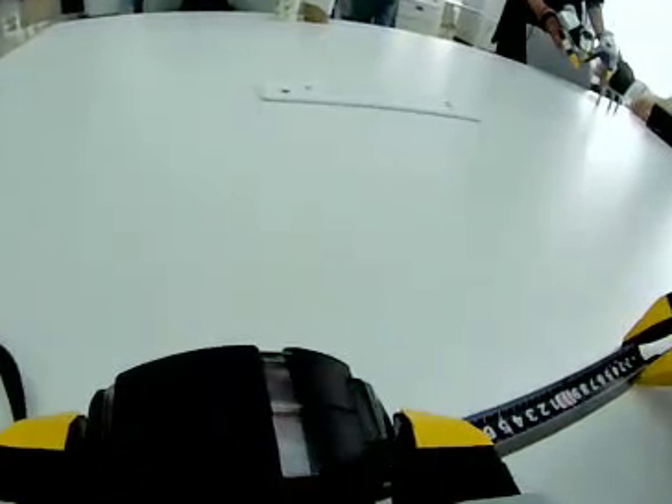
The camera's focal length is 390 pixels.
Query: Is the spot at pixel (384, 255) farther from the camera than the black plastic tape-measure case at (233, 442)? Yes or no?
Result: Yes.
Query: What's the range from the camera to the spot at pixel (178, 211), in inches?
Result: 9.3 inches.
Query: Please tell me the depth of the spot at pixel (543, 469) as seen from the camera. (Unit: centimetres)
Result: 15.8 centimetres.
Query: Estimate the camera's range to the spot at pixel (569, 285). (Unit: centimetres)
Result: 27.1 centimetres.
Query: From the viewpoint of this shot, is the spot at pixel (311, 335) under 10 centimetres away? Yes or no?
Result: No.
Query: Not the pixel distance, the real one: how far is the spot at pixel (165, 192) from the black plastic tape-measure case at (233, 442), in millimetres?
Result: 219 millimetres.
